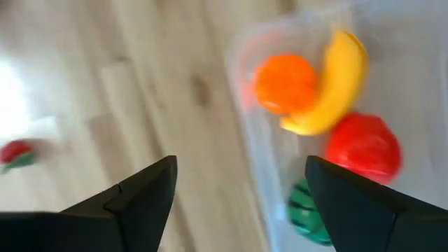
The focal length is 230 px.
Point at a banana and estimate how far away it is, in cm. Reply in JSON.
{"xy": [334, 82], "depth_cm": 17.8}
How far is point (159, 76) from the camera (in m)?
0.24
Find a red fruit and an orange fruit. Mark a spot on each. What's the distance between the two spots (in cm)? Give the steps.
Red fruit: pixel (362, 145), depth ≈ 17.8 cm
Orange fruit: pixel (286, 82), depth ≈ 18.8 cm
Offset in the image plane ≈ 7.8 cm
Depth offset = 18.8 - 17.8 = 1.0 cm
Straight-line distance = √(offset in the image plane² + depth offset²) = √(7.8² + 1.0²) = 7.9 cm
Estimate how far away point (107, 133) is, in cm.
26.9
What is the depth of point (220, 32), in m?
0.22
